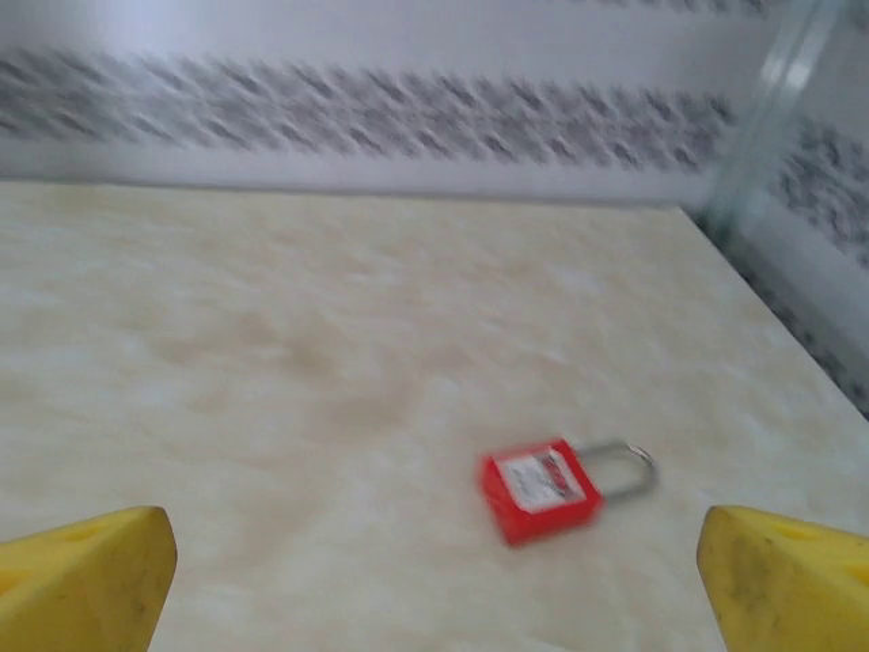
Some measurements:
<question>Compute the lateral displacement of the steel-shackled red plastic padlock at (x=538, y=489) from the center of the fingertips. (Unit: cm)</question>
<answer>4.7 to the right</answer>
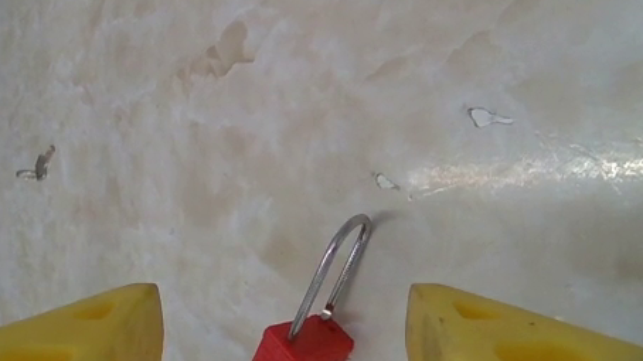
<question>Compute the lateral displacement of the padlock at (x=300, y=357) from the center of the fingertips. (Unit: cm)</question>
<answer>0.8 to the right</answer>
